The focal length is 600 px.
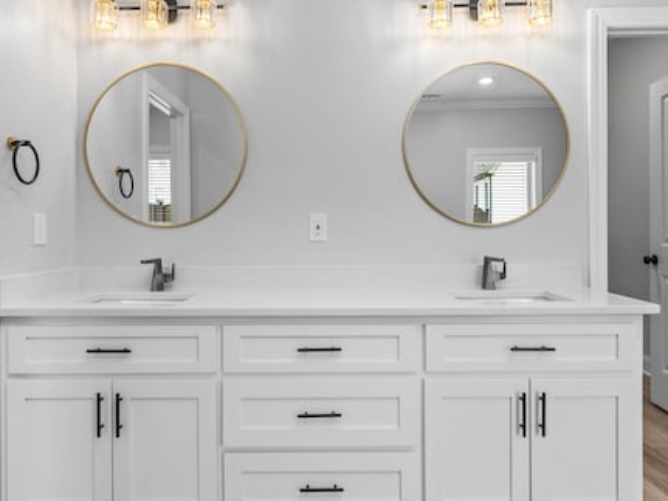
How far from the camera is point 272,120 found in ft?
8.55

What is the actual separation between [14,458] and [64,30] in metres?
1.70

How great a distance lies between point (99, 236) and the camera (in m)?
2.61

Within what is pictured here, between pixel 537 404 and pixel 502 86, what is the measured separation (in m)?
1.34

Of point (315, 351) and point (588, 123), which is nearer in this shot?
point (315, 351)

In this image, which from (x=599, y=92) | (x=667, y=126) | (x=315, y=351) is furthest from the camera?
(x=667, y=126)

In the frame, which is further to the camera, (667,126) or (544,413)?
(667,126)

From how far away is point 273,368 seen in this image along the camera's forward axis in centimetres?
202

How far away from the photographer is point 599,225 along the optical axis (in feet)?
8.51

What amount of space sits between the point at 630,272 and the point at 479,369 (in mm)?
3179

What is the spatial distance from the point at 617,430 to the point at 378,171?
4.39ft

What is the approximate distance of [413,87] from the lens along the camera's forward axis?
2600 mm

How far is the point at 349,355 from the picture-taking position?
2.04 m

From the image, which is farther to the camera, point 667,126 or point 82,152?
point 667,126

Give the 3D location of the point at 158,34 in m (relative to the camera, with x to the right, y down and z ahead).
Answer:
(-0.77, -0.95, 2.59)

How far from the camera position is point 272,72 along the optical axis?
8.50 ft

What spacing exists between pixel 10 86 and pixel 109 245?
797mm

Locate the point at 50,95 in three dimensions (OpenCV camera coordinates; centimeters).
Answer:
(-114, -62, 236)

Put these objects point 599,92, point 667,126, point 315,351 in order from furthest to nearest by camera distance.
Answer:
point 667,126 > point 599,92 > point 315,351

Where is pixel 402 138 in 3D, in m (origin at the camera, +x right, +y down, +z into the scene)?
(0.30, -0.49, 2.60)

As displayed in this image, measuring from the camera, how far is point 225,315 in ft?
6.58

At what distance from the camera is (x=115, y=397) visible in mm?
2004

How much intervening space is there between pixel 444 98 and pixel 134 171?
139 cm
